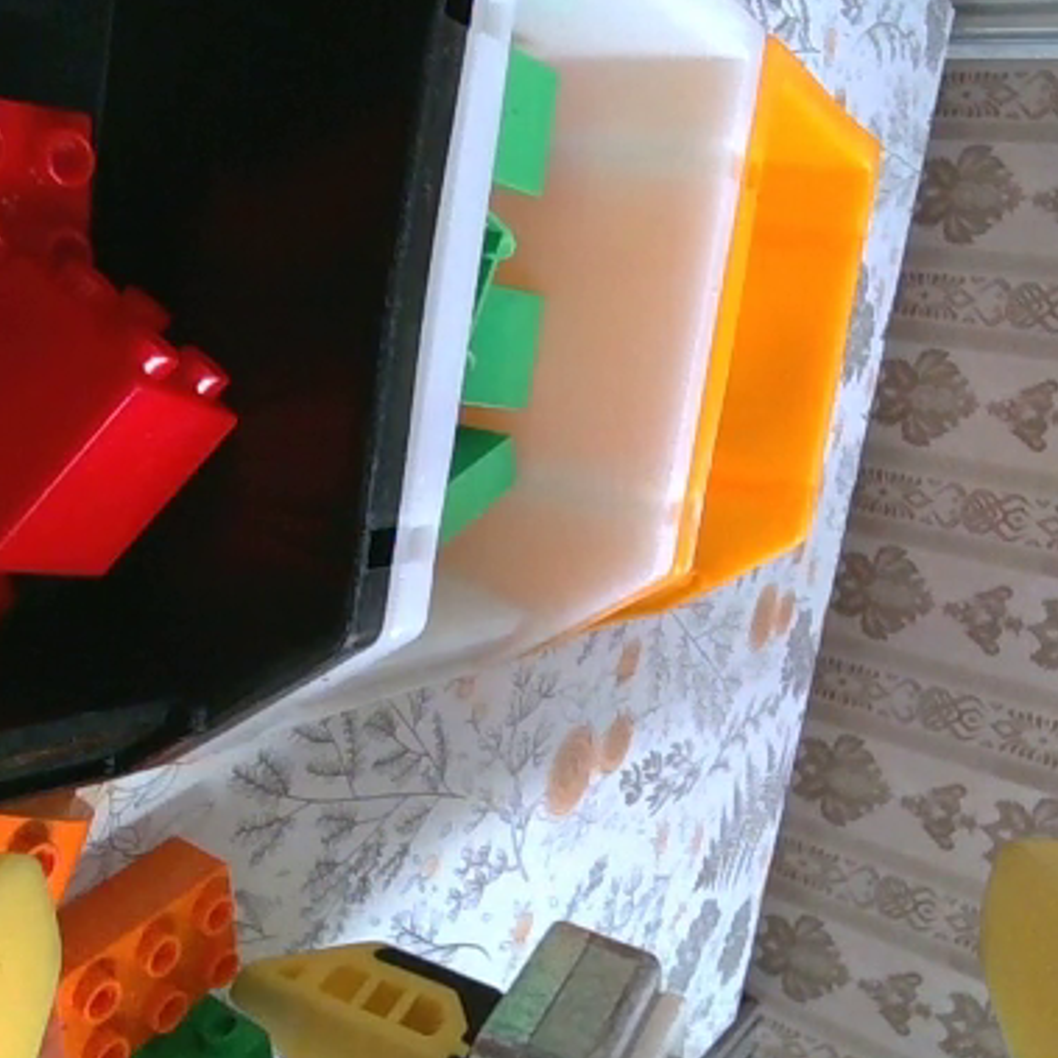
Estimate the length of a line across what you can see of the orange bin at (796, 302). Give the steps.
Physical span ≈ 17.0 cm
Opposite edges: (701, 596), (840, 107)
Apparent span = √((840 − 701)² + (596 − 107)²) = 508 px
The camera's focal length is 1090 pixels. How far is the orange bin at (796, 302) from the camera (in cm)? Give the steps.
Depth = focal length × physical span ÷ apparent span = 1090 × 17.0 ÷ 508 = 36.5 cm
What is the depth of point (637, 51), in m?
0.264
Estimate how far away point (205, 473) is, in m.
0.195
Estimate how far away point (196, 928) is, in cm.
25.4
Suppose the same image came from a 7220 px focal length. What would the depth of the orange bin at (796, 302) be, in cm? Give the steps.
Depth = focal length × physical span ÷ apparent span = 7220 × 17.0 ÷ 508 = 241.6 cm
